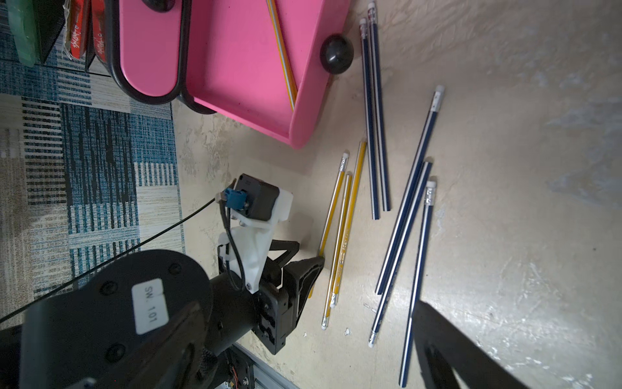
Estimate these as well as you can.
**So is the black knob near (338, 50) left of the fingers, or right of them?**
right

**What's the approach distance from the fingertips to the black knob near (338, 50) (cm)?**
16.2

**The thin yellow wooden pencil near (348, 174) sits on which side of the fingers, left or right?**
right

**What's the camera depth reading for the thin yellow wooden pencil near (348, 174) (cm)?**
24.8

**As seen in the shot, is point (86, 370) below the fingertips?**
yes

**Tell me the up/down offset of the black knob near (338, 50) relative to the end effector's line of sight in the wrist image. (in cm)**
up by 10.6

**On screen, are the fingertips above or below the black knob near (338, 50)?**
below

